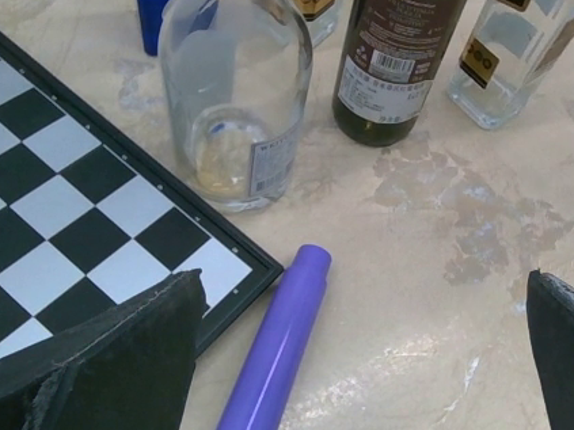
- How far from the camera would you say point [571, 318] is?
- Estimated at 10.7 centimetres.
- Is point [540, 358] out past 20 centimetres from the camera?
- no
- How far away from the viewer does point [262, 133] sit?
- I'd say 36.5 centimetres.
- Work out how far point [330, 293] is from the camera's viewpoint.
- 41.5 centimetres from the camera.
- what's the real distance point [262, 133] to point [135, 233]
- 11.1 centimetres or so.
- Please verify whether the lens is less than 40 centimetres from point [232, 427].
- yes
